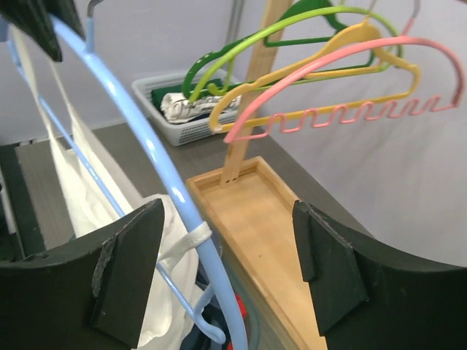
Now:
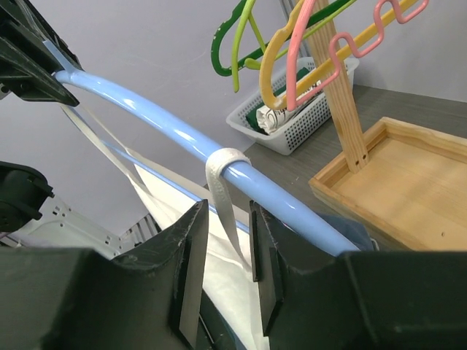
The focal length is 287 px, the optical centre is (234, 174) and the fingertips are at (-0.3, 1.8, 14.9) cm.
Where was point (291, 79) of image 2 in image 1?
[240, 129]
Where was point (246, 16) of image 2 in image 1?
[230, 58]
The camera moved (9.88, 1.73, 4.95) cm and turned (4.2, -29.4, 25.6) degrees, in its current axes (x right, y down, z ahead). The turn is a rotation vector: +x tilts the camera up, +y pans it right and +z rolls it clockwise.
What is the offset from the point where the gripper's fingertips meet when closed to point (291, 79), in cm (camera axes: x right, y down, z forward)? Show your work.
In image 1: (240, 129)
Lens distortion: small
Without the rotation = (240, 129) rotated by (-4.2, 29.4, -25.6) degrees = (377, 112)
Disparity in x = 377 - 291 = 86 px
Pixels from centre = 377 - 234 = 143 px
Depth = (focal length * move right - pixels from centre * move ahead) / disparity = (287 * 9.88 - 143 * 4.95) / 86 = (2835.56 - 707.85) / 86 = 2127.71 / 86 = 24.7 cm
Right of the camera = (x - centre x) * depth / focal length = (291 - 234) * 24.7 / 287 = 4.9 cm
Down from the camera = (y - centre y) * depth / focal length = (79 - 174) * 24.7 / 287 = -8.2 cm
Offset = (right, down, depth) - fingertips = (4.9, -8.2, 24.7) - (-0.3, 1.8, 14.9) = (5.2, -10.0, 9.8) cm
Between the fingers? no
